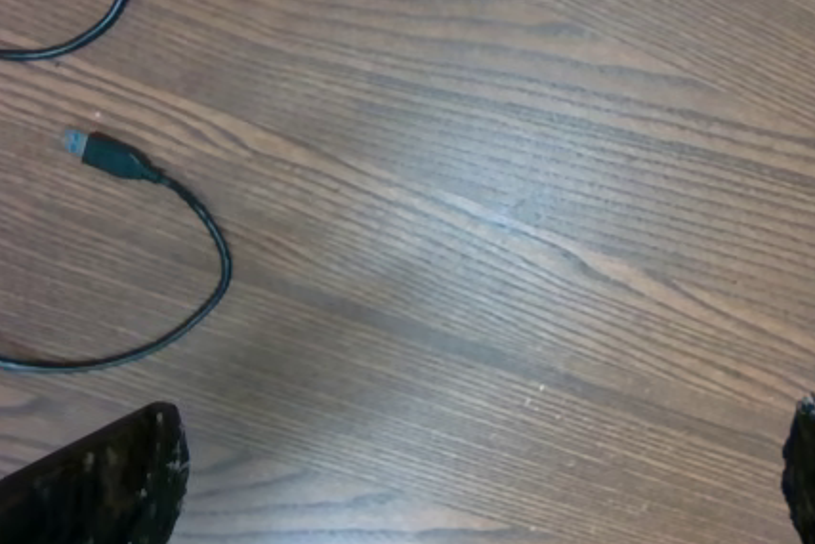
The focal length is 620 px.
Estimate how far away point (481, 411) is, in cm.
34.6
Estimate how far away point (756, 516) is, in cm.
38.1
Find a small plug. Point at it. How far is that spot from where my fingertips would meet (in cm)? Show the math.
Where the fingertips would meet: at (487, 442), depth: about 9.5 cm
Small plug: at (104, 153), depth: about 29.8 cm
Ahead = object depth - fingertip depth = 29.8 - 9.5 = 20.3 cm
Right of the fingertips: about -18.8 cm
Down from the fingertips: about -6.7 cm
Total distance = sqrt(ahead^2 + right^2 + down^2) = sqrt(20.3^2 + (-18.8)^2 + (-6.7)^2) = 28.5 cm
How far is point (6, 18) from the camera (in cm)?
29.9
